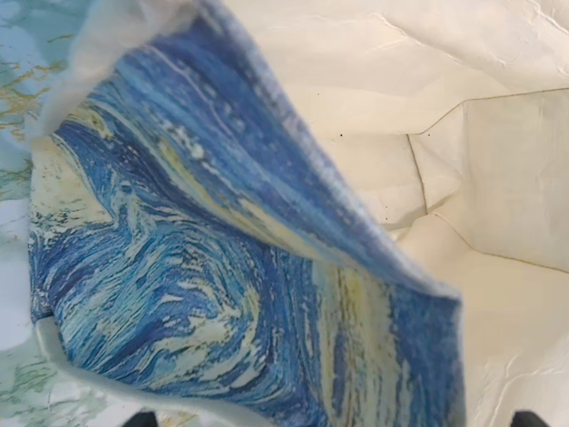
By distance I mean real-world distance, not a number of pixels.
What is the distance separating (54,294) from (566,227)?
36.4 centimetres

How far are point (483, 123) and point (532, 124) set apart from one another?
0.05m

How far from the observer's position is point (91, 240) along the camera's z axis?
0.27m

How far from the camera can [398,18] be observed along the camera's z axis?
0.724ft

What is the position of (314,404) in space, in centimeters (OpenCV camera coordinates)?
(1.1, 5.9, 13.9)

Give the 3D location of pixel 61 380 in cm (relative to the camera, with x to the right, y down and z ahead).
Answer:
(-13.9, 9.8, 27.9)

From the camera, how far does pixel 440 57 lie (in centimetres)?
27.3

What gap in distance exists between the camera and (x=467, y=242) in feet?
1.31

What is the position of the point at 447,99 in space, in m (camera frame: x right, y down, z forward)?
(0.149, -0.097, 0.357)

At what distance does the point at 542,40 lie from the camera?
0.23 metres

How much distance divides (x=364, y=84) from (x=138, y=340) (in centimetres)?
22.3

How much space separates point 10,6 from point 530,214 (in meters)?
0.43

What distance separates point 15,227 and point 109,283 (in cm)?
8.0

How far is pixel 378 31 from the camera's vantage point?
232 mm

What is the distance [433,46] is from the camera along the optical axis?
10.03 inches

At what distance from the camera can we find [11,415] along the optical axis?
26.7 centimetres

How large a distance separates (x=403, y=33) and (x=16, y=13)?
28.6 centimetres

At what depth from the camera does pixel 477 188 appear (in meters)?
0.38
